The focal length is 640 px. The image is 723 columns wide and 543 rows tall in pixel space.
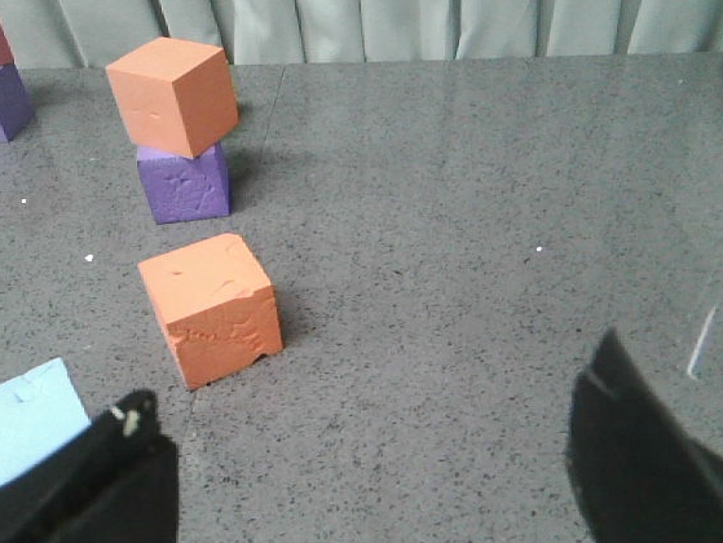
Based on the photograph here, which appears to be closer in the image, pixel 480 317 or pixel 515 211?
pixel 480 317

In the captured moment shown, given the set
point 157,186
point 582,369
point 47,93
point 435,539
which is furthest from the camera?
point 47,93

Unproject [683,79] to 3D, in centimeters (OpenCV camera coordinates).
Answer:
(32.9, -19.7, 65.7)

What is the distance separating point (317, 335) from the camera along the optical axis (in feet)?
1.355

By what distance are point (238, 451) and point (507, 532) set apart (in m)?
0.146

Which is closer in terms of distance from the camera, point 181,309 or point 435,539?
point 435,539

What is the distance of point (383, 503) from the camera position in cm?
32.8

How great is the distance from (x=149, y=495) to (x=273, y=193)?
44.0 cm

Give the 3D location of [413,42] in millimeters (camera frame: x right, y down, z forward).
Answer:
(58, -257, 709)

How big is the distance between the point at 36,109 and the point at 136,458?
660 millimetres

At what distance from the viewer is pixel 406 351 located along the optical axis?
0.402 m

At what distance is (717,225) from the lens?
483 mm

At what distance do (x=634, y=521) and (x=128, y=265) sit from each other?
434 mm

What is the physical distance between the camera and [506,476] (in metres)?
0.338

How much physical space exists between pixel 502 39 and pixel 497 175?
237mm

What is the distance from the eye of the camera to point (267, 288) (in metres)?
0.365

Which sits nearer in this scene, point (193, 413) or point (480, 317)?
point (193, 413)

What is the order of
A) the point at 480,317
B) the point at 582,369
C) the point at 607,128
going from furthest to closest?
the point at 607,128, the point at 480,317, the point at 582,369

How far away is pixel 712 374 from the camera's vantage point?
382mm

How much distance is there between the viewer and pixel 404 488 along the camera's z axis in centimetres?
33.4

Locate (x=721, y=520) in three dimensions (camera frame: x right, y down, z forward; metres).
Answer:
(0.039, 0.027, 0.072)

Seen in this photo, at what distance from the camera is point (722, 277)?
44.2cm

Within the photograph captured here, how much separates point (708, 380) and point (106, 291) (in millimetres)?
392
